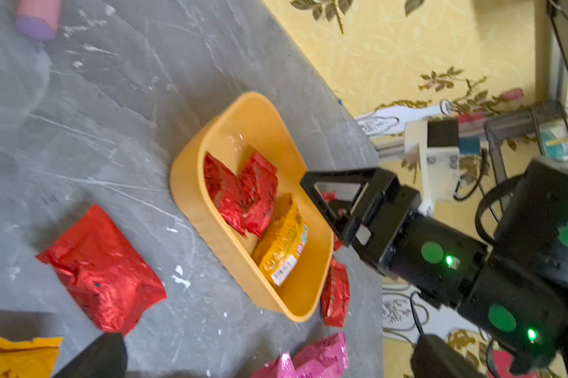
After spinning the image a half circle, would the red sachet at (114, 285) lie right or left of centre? right
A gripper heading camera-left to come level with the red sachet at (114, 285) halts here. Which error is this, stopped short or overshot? stopped short
